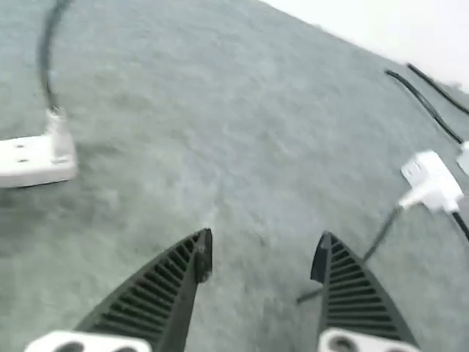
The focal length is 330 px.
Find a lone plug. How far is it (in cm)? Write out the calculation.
Position in the image: (430, 179)
Opposite edges: (429, 210), (434, 151)
Span in pixels = sqrt((434 - 429)**2 + (210 - 151)**2) = 59 px
Real span ~ 5.3 cm
Depth = focal length * real span / span in pixels = 330 * 5.3 / 59 = 29.6 cm
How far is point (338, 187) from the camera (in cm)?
28.7
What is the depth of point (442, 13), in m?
0.357
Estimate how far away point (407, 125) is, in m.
0.340
